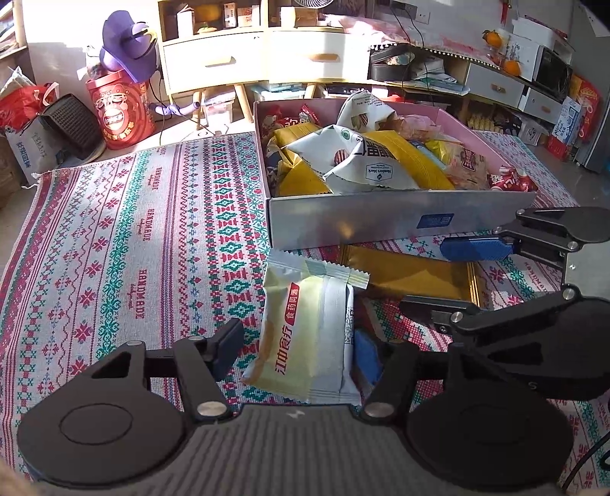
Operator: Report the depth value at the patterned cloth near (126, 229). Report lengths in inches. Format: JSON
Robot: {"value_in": 8.0}
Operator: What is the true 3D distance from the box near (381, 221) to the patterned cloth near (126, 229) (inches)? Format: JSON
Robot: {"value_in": 7.8}
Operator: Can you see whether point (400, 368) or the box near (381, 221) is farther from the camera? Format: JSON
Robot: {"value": "box near (381, 221)"}
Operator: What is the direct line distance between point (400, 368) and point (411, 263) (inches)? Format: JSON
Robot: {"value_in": 4.5}
